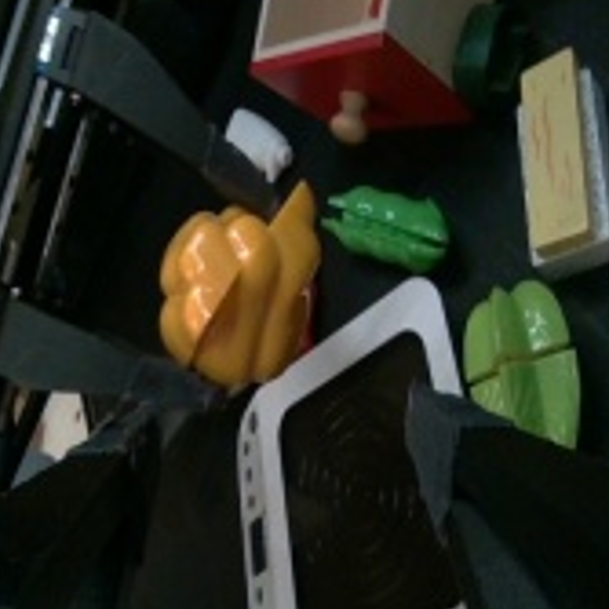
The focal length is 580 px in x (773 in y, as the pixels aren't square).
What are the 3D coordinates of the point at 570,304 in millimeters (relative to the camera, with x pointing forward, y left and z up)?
(286, -128, 0)

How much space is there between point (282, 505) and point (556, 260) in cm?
18.4

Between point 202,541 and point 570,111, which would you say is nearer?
point 570,111

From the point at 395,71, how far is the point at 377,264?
0.090m

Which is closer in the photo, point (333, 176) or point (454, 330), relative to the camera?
point (454, 330)

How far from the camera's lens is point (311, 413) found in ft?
1.149

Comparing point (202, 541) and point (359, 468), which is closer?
point (359, 468)

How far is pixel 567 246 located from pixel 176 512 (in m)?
0.336

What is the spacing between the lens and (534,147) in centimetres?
28.7

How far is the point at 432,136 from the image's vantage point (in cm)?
36.9

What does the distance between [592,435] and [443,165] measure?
0.149 m

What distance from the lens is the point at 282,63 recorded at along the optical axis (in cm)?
35.6

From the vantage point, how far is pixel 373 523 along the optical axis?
304mm

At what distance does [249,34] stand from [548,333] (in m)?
0.399

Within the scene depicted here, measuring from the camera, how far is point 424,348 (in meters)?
0.307

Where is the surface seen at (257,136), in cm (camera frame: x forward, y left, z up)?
(47.0, 3.9, 10.2)

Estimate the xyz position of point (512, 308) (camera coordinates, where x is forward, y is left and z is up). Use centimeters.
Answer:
(27.2, -9.5, -0.2)

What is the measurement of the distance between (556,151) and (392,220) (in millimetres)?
92

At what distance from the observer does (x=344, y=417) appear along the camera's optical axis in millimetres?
333

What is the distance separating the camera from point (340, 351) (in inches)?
13.52

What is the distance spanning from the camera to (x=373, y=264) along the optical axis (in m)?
0.376
